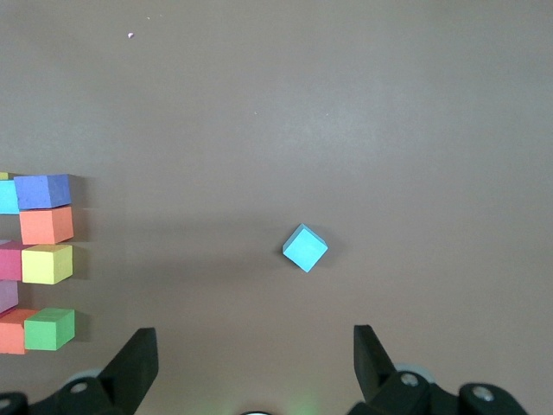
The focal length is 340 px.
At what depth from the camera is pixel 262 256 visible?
2.208 feet

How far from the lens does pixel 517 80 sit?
624 millimetres

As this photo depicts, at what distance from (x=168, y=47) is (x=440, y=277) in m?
0.696

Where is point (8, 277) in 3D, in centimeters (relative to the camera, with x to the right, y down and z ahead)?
(-51.4, 13.1, 62.9)

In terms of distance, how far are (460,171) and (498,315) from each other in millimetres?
312

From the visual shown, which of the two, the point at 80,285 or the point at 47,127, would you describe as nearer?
the point at 47,127

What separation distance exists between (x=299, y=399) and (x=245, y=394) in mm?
116

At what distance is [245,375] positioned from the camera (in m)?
0.707

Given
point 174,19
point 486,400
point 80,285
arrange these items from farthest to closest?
point 80,285 > point 174,19 > point 486,400

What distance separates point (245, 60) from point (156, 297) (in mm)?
503

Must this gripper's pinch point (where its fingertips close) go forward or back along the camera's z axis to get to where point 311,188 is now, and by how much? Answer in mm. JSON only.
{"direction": "forward", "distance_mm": 491}

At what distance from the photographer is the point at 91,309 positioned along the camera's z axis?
69.0cm

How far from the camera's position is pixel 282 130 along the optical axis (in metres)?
0.640

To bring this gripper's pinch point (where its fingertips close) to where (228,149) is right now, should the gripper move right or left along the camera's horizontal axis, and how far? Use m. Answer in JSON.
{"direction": "left", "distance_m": 0.086}

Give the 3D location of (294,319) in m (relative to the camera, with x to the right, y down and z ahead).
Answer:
(0.032, 0.228, 0.690)

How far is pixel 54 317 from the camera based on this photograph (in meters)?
0.655

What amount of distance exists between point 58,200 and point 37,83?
22.7 centimetres

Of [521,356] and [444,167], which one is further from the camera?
[521,356]

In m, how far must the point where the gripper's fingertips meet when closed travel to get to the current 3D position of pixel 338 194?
0.516

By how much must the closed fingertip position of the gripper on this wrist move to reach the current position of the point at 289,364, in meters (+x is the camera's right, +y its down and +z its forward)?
(0.035, 0.269, 0.539)

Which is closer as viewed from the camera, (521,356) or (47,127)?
(47,127)

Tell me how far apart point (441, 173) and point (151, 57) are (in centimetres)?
59.6

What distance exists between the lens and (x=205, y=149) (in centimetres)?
64.5

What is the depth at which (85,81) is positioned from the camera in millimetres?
629

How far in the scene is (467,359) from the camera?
2.295ft

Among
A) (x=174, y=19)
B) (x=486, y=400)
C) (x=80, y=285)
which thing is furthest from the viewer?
(x=80, y=285)

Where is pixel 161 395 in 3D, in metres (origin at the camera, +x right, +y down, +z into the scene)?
(-0.253, 0.402, 0.715)
